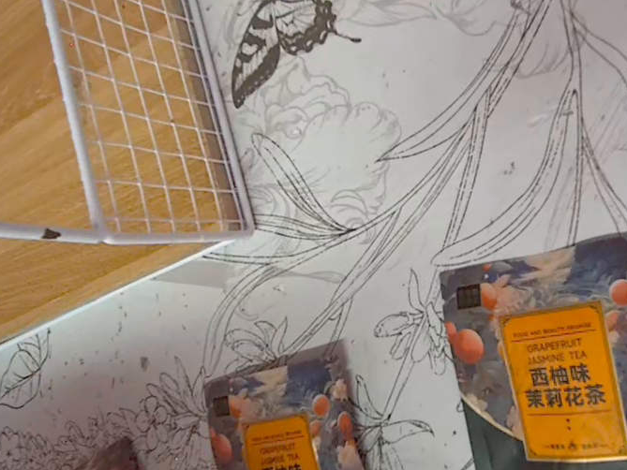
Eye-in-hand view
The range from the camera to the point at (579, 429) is 21.2 centimeters.
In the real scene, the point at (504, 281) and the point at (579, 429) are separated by 5.5 centimeters, point to point.
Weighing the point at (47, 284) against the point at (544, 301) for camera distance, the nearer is the point at (544, 301).
